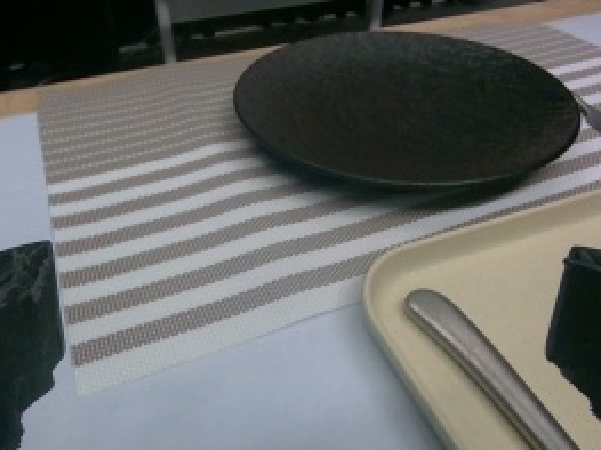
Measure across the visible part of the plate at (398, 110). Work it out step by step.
Real size ≈ 20.1 cm
Edges: (236, 109), (577, 109)
Size in the image = 577 − 236 = 341 px
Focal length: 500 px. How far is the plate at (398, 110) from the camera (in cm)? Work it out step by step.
Depth = focal length × real size ÷ size in the image = 500 × 20.1 ÷ 341 = 29.5 cm
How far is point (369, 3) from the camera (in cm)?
171.9
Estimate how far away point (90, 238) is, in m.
0.25
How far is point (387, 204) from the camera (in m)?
0.27
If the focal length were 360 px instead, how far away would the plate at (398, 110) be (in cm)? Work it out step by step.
Depth = focal length × real size ÷ size in the image = 360 × 20.1 ÷ 341 = 21.2 cm
